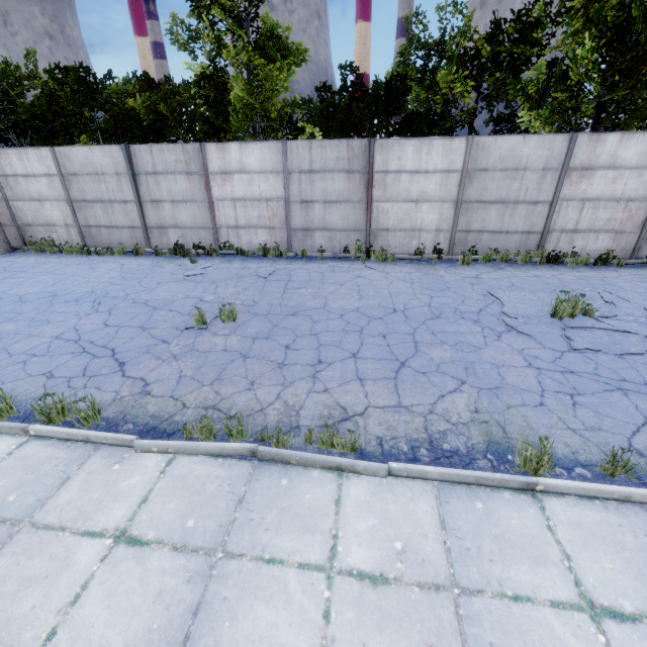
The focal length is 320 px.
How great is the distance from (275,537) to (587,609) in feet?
8.32

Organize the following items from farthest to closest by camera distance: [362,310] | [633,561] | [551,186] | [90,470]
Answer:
[551,186] → [362,310] → [90,470] → [633,561]

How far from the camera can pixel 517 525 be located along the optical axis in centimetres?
306

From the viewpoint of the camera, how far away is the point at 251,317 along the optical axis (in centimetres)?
725

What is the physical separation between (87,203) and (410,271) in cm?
1254

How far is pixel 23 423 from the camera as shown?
4375 millimetres

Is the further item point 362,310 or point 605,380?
point 362,310

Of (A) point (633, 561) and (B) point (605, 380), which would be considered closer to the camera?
(A) point (633, 561)

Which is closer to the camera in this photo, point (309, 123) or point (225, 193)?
point (225, 193)

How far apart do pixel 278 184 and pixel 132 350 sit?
25.6 ft

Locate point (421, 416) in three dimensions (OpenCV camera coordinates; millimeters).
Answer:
(1323, 1254, 4387)

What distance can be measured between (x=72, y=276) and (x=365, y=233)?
31.7 ft

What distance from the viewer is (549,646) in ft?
7.54

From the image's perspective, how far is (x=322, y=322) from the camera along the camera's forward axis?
696cm

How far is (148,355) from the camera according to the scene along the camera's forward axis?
5887mm

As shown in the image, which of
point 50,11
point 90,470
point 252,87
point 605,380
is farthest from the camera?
point 50,11

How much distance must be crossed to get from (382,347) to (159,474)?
157 inches

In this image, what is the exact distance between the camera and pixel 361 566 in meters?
2.77

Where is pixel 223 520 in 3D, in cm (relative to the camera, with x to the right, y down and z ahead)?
(-97, 191, 314)

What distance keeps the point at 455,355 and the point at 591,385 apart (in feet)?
6.43

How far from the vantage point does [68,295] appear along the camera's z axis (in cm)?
866

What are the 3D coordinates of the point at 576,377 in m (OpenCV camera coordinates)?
(3.99, 0.85, 5.10)

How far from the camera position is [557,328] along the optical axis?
257 inches
